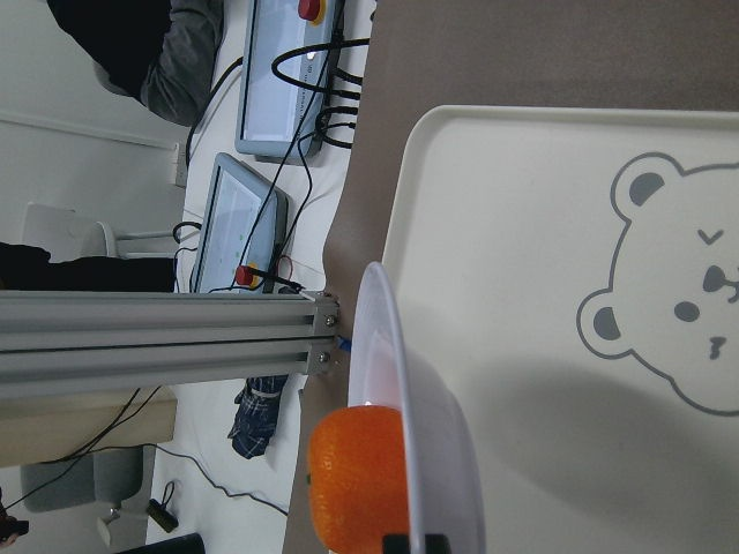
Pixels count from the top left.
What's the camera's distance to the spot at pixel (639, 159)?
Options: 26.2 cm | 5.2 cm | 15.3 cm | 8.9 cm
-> 26.2 cm
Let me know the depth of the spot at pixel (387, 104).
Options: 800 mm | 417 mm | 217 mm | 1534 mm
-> 417 mm
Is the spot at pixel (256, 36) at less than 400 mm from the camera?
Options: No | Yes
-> No
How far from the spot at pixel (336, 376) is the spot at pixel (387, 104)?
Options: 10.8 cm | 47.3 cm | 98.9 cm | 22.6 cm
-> 22.6 cm
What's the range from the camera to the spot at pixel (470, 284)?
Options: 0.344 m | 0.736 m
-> 0.344 m
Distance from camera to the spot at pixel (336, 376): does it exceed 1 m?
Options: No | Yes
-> No
